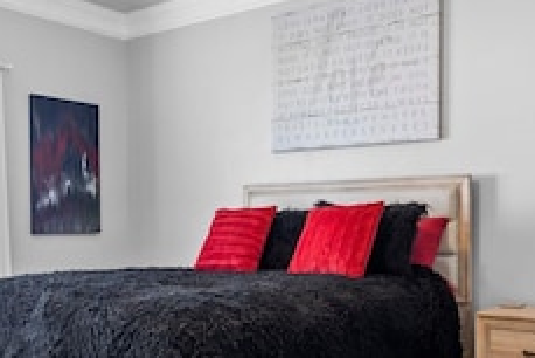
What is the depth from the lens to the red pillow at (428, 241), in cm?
380.3
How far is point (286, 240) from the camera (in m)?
4.11
